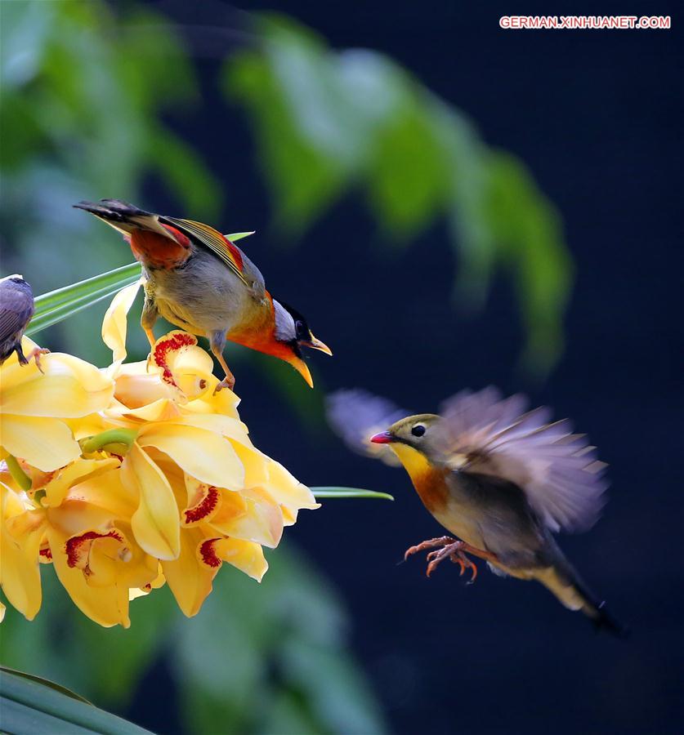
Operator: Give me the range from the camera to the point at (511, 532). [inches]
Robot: Around 35.0 in.
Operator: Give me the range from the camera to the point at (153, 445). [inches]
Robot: Around 27.4 in.
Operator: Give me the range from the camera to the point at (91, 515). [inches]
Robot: Around 27.7 in.
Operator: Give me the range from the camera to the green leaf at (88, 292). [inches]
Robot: Around 30.0 in.
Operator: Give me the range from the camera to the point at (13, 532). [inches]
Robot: Around 27.9 in.
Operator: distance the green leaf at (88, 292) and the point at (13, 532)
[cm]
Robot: Around 12.0 cm.
